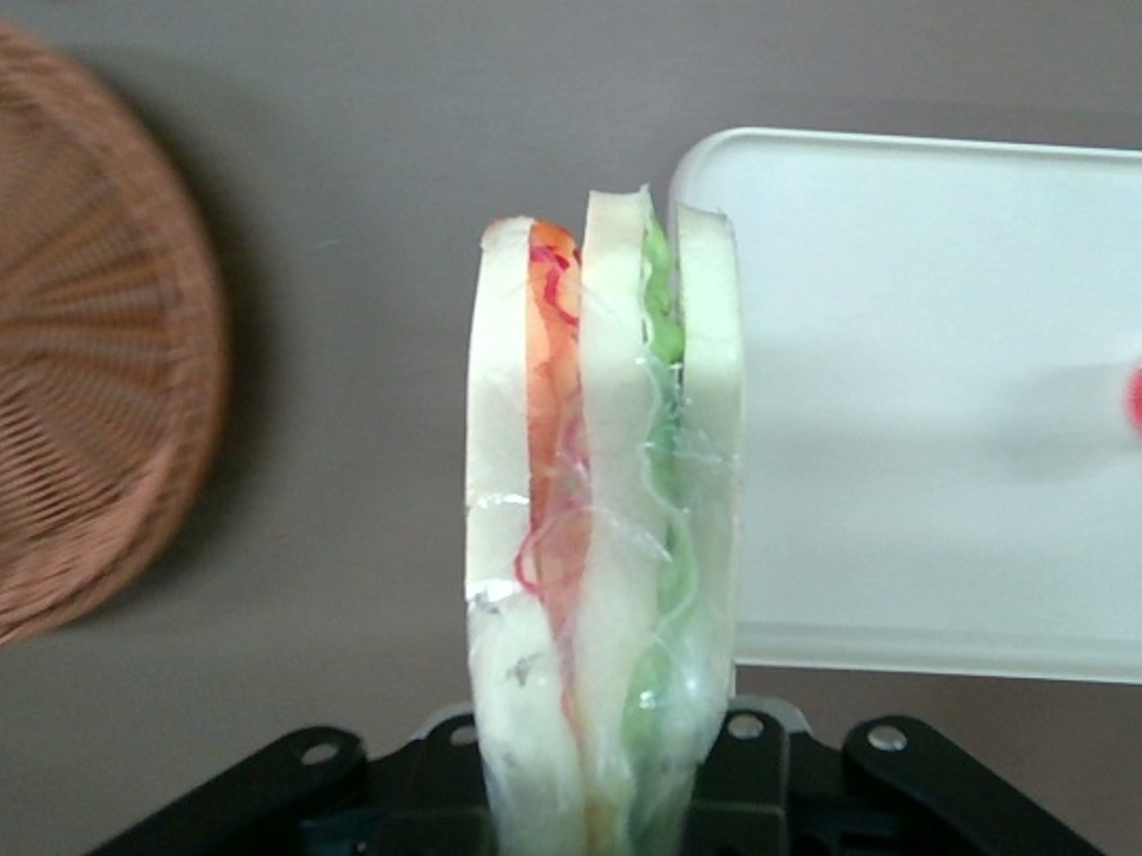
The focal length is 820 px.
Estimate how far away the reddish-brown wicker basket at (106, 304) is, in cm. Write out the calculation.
Actual size ≈ 21.8 cm
Edges: (109, 94), (109, 594)
Size in the image = 594 − 94 = 500 px
Depth = focal length × actual size ÷ size in the image = 820 × 21.8 ÷ 500 = 35.8 cm
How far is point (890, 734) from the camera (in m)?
0.109
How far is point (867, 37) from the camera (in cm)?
38.8
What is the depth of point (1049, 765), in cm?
43.2
